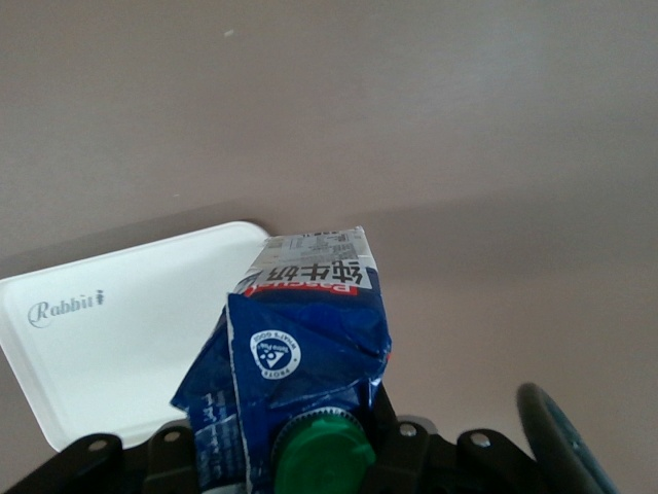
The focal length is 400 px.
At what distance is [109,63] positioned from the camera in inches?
14.35

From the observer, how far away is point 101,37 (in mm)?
359

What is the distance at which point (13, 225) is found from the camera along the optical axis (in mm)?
395

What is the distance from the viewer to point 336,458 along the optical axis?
104 mm

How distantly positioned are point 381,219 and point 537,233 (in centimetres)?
16.4

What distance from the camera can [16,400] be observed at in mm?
440

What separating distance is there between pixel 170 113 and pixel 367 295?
0.330 meters

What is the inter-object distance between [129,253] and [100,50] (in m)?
0.191

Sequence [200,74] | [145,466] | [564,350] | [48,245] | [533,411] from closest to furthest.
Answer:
[145,466]
[533,411]
[200,74]
[48,245]
[564,350]

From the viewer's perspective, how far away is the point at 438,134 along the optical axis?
0.387 meters

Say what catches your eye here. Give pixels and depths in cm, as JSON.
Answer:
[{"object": "milk", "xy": [308, 351], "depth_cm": 11.4}, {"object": "tray", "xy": [124, 329], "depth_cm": 42.1}]

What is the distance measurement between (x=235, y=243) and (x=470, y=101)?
26.8 centimetres

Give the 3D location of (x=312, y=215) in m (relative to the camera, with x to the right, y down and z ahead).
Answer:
(-0.020, -0.033, 0.402)

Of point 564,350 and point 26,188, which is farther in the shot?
point 564,350

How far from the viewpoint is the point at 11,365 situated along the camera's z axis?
16.60 inches

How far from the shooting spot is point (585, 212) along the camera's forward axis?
41.0cm

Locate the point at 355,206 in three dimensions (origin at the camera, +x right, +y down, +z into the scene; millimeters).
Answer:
(24, -43, 401)

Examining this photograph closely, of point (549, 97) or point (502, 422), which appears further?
point (502, 422)
